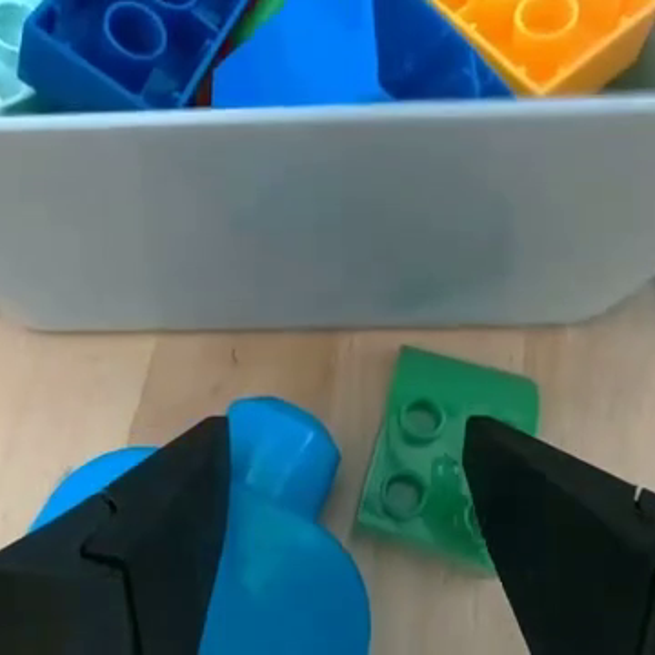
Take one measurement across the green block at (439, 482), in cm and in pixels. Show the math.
True span ≈ 3.9 cm
Opposite edges: (419, 547), (476, 365)
Span in pixels = √((476 − 419)² + (547 − 365)²) = 191 px
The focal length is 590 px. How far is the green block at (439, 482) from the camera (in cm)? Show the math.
Depth = focal length × true span / span in pixels = 590 × 3.9 / 191 = 12.0 cm
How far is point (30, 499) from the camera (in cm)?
12.5
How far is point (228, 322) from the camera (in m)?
0.131
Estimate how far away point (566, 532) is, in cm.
7.3
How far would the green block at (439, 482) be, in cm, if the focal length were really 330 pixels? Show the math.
Depth = focal length × true span / span in pixels = 330 × 3.9 / 191 = 6.7 cm
